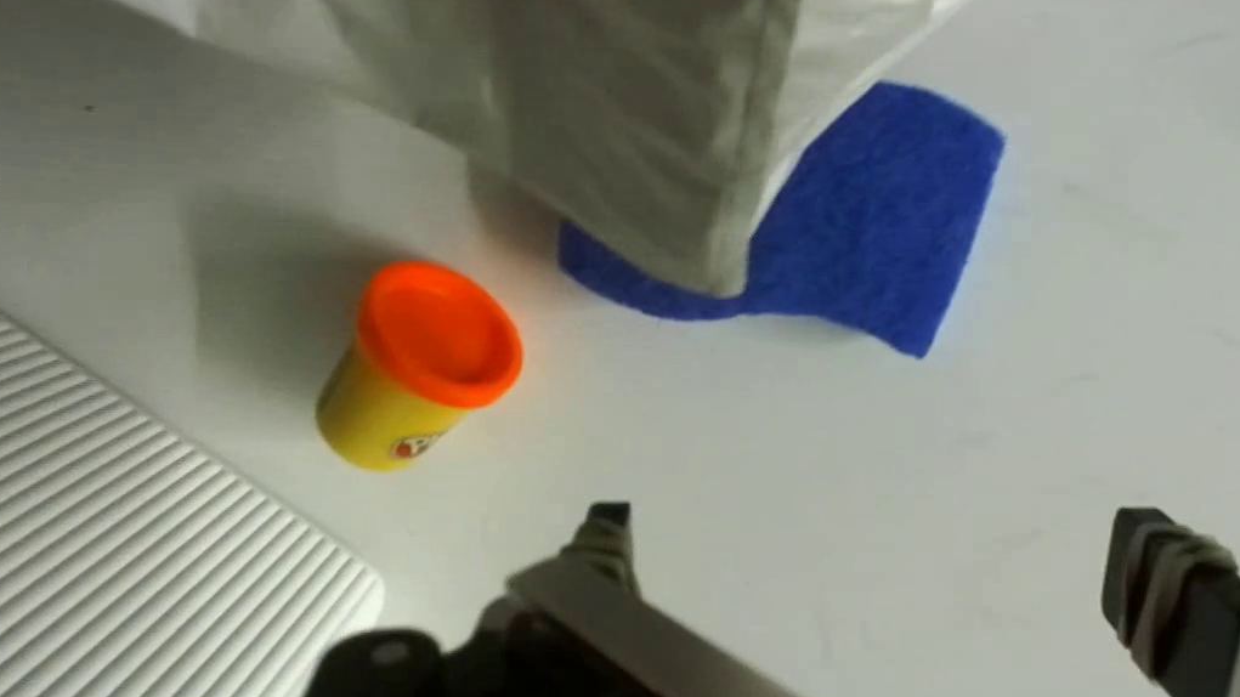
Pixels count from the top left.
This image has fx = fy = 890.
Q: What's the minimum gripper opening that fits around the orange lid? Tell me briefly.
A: Side to side, the width of the orange lid is about 4.9 centimetres.
